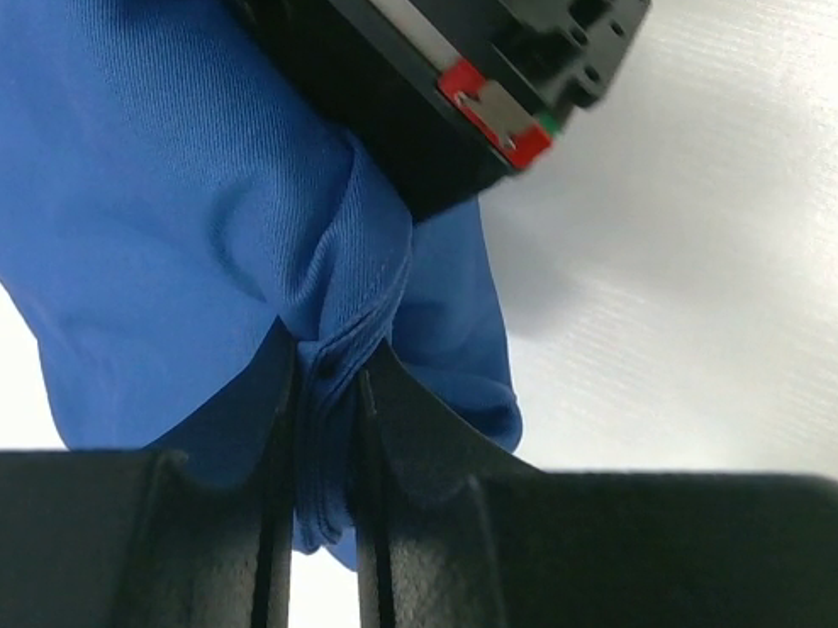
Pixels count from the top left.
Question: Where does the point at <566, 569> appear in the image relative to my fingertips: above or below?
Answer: below

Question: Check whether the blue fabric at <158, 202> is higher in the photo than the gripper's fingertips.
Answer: yes

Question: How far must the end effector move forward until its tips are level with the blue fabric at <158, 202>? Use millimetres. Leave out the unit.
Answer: 11

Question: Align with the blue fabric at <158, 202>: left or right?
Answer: left

